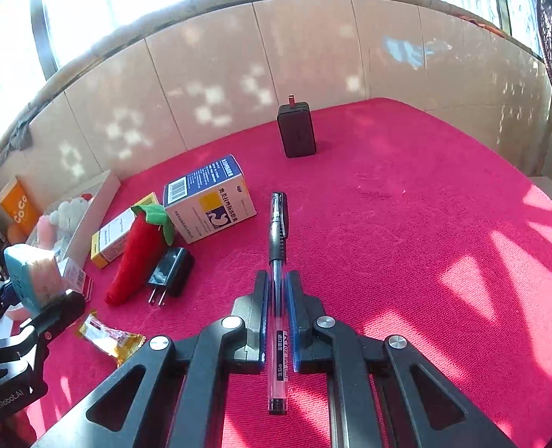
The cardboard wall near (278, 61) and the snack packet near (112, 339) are 46.9 cm apart.
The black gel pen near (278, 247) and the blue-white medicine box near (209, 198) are 10.1 cm apart.
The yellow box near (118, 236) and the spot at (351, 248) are 25.6 cm apart.
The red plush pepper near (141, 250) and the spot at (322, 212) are 17.7 cm apart.
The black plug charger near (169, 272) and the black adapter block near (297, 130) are 21.9 cm apart.
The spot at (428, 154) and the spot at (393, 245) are 16.4 cm apart.
